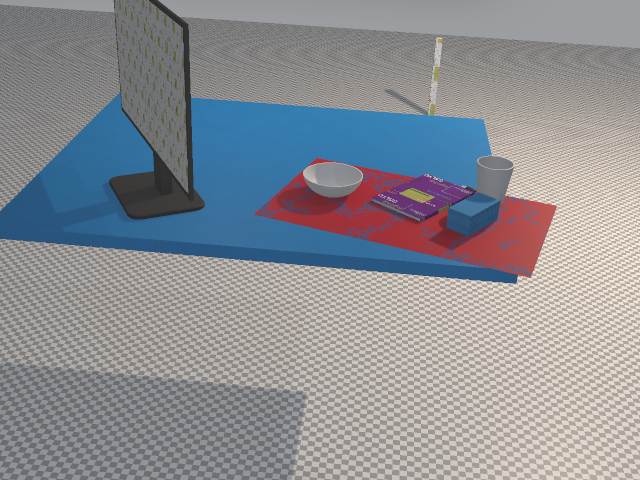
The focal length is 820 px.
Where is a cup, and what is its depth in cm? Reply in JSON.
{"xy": [494, 176], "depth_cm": 182.6}
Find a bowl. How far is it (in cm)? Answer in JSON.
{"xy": [332, 178], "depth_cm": 194.4}
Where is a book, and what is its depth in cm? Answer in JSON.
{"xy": [422, 197], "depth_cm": 188.1}
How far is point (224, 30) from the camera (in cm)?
590.5
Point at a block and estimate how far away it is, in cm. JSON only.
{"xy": [473, 214], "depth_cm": 172.9}
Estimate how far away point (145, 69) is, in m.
1.728
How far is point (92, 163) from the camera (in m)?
1.993
